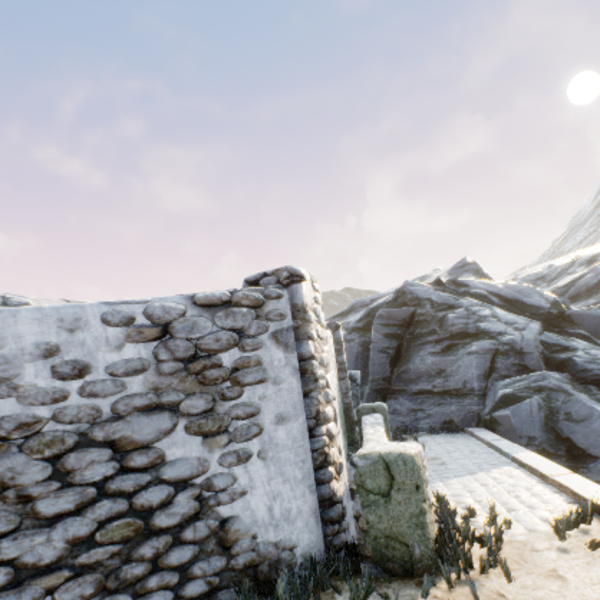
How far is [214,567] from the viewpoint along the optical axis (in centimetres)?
390

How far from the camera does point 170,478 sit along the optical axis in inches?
154

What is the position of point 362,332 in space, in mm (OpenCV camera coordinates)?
(2275, 1267, 16553)

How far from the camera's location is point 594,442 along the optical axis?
966cm

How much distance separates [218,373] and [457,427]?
9.31 metres

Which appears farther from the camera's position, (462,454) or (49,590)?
(462,454)

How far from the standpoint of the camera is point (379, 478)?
14.0 ft

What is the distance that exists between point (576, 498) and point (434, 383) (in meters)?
7.56

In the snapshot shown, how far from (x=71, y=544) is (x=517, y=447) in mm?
7725

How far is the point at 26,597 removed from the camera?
3257 mm

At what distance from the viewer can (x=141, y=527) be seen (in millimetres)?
3720

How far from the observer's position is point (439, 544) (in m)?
4.24

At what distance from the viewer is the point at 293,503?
436 centimetres

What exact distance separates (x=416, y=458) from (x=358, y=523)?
88 centimetres

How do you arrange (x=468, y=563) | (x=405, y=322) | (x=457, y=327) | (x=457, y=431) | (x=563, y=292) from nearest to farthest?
1. (x=468, y=563)
2. (x=457, y=431)
3. (x=457, y=327)
4. (x=405, y=322)
5. (x=563, y=292)

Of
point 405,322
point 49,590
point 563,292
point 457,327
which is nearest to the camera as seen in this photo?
point 49,590

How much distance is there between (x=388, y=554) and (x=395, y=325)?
10861 millimetres

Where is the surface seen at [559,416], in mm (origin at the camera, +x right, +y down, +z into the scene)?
(6022, 2754, 10212)

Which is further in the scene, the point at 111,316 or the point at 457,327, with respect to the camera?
the point at 457,327

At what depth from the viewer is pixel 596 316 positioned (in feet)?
43.0

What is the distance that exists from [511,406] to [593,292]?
12702 mm

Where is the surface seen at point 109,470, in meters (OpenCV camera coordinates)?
(-1.58, 1.43, 3.73)

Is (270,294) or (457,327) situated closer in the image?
(270,294)
